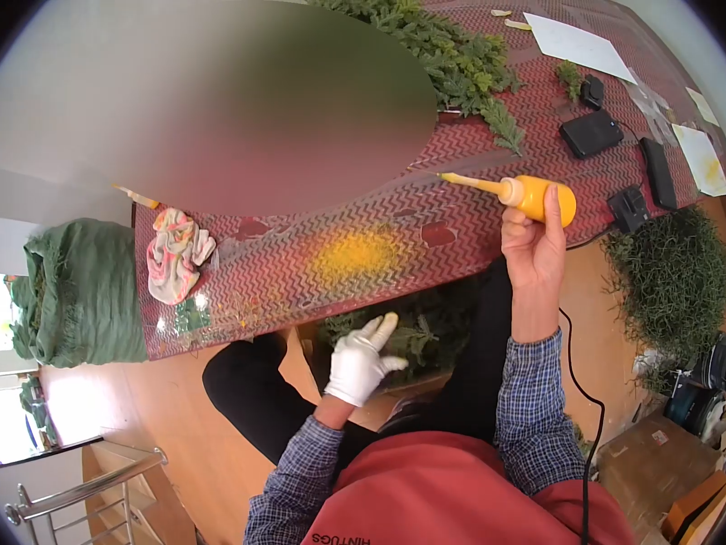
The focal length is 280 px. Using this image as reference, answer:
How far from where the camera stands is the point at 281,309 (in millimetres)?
477

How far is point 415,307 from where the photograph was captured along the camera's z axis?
60.4cm

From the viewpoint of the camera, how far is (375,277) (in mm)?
443

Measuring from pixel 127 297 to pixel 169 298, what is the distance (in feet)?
1.469

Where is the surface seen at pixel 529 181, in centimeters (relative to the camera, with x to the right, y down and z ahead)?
(17.8, -10.0, 25.0)

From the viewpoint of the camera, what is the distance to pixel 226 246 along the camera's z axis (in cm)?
52.1

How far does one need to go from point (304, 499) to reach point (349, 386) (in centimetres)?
19.1

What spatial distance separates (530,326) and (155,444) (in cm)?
190.7

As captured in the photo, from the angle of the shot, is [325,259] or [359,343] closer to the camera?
[359,343]

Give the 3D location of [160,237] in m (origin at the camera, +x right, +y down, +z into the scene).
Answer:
(-0.440, -0.083, 0.487)

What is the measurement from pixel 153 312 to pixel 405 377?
666 mm

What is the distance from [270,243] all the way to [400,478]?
43.6cm

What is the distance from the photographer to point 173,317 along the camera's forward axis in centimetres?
55.4

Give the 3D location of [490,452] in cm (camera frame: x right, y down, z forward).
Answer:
(20.3, 28.2, 34.1)

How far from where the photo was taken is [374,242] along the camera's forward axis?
44.8 centimetres

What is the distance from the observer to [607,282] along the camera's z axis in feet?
2.125

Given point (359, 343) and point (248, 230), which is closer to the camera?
point (359, 343)

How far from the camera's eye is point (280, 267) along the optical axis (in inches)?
19.08

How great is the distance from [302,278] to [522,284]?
0.345m

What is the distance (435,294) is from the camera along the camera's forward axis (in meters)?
0.585
